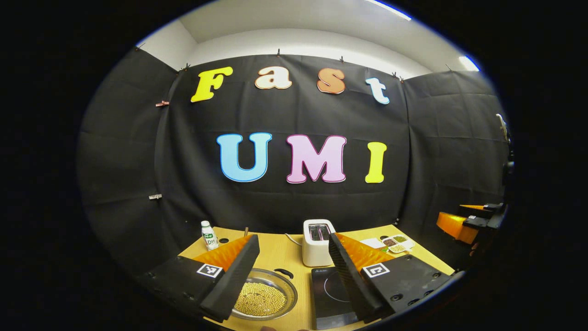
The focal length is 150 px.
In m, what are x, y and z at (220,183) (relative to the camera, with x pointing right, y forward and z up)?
(-0.463, 0.809, -0.098)

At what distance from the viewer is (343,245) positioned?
116 millimetres

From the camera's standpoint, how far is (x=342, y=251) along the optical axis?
0.103m

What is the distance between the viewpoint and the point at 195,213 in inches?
30.29

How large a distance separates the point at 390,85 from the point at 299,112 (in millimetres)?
828

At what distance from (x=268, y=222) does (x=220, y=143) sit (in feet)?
2.025

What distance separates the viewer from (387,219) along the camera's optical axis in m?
0.904

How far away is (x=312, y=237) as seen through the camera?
51.1 centimetres

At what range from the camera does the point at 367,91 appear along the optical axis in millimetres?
825

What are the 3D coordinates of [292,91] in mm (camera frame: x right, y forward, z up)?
(-28, 807, 540)

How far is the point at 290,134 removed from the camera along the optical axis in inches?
32.63

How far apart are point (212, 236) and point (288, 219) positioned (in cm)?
48.1

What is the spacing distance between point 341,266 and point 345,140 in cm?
84.6

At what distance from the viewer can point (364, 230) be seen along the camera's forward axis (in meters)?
0.722

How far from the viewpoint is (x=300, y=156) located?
2.766 ft

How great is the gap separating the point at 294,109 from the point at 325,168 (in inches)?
17.24

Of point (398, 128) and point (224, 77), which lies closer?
point (224, 77)

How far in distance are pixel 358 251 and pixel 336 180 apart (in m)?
0.786

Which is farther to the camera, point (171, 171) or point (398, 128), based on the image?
point (398, 128)

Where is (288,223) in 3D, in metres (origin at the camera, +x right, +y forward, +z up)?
(-0.056, 0.870, -0.383)
